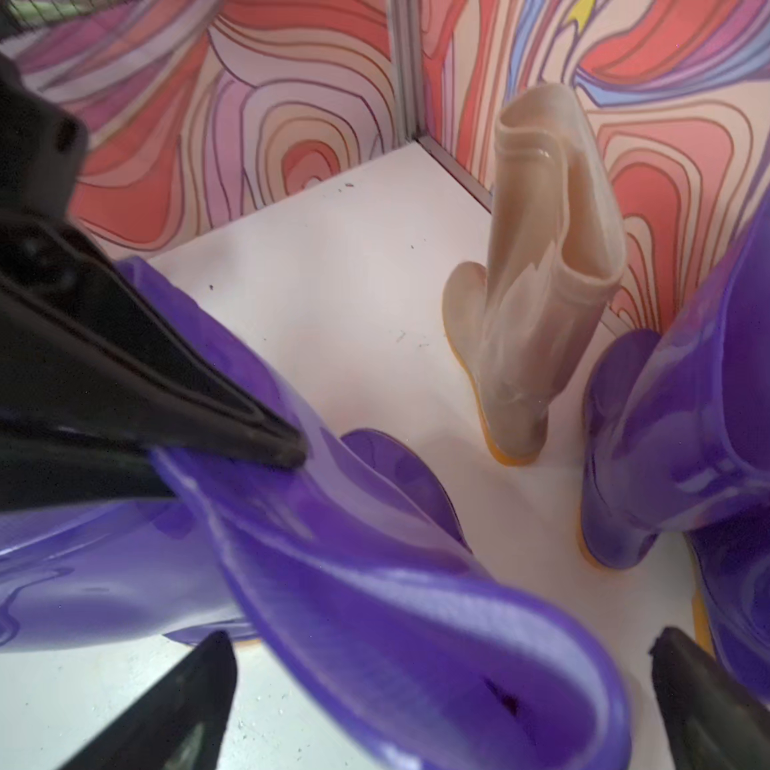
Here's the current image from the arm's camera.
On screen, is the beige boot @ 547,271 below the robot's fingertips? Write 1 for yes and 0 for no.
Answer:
0
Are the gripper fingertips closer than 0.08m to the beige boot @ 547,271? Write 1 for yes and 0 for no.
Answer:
0
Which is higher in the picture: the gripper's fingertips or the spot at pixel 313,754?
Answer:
the gripper's fingertips
